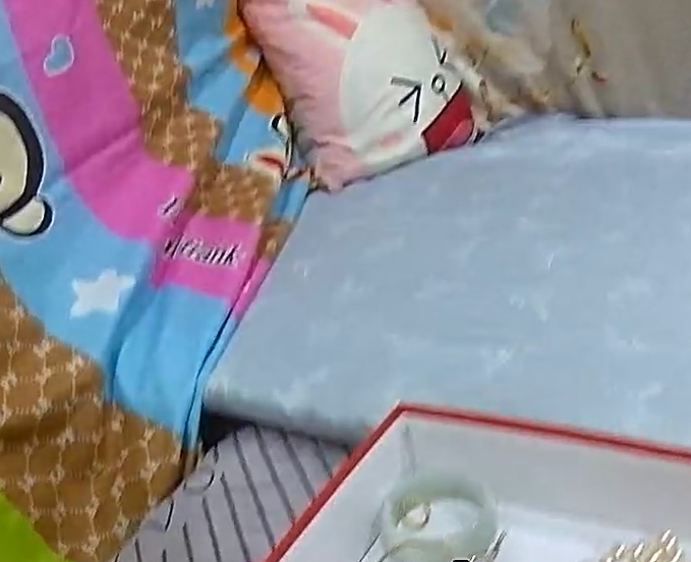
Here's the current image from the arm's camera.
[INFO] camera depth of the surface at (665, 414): 35.8 centimeters
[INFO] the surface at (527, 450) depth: 34.4 centimeters
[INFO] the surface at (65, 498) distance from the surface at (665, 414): 46.7 centimeters
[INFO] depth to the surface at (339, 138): 92.7 centimeters
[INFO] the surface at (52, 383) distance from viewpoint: 48.2 centimeters
